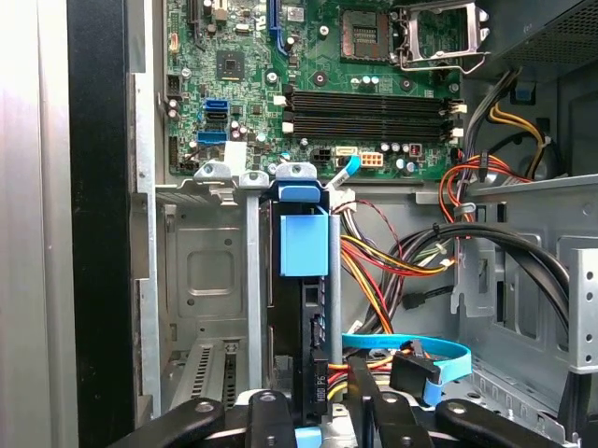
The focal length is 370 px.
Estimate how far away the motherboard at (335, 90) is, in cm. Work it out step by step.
True size ≈ 23.9 cm
Opposite edges: (166, 90), (459, 90)
Size in pixels = 459 − 166 = 293 px
Distance = focal length × true size / size in pixels = 370 × 23.9 / 293 = 30.2 cm
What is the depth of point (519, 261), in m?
0.236
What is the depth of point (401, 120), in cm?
30.3
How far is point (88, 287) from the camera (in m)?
0.128
